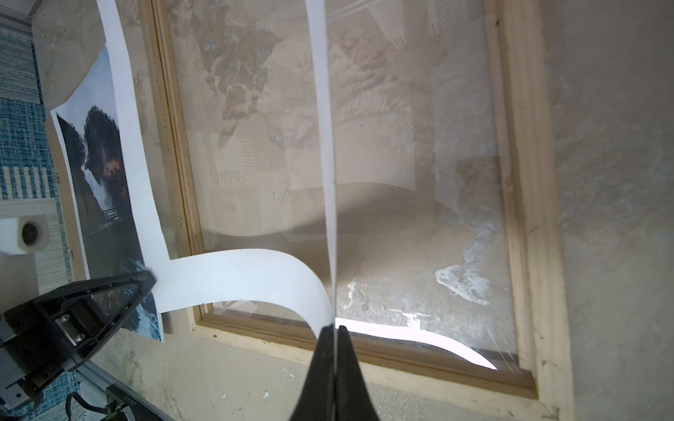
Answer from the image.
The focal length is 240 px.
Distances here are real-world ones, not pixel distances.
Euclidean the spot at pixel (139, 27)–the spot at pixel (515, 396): 50 centimetres
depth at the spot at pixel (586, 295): 13 centimetres
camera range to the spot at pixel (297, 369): 23 centimetres
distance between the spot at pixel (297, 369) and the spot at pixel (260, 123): 23 centimetres
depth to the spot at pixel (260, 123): 22 centimetres
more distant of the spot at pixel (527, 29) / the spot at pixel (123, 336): The spot at pixel (123, 336)
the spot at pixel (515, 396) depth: 13 centimetres
